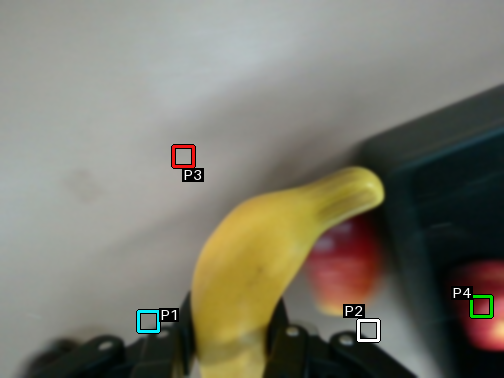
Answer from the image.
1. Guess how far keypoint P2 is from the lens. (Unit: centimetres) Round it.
I'd say 33 cm.
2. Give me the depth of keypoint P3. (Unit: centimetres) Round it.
I'd estimate 26 cm.
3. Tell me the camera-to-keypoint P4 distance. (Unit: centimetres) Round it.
The depth is 27 cm.
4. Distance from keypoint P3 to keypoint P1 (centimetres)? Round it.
Somewhere around 18 cm.
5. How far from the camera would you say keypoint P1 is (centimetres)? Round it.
That's 32 cm.
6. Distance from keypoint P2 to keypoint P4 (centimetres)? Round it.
approx 11 cm
